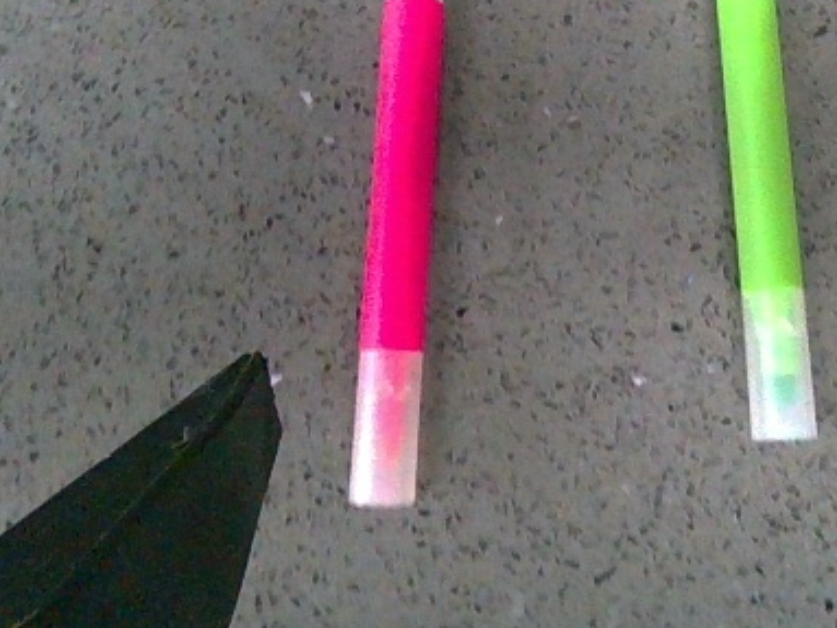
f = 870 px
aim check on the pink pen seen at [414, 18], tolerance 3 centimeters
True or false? false
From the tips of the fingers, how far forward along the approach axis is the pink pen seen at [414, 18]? 138 millimeters
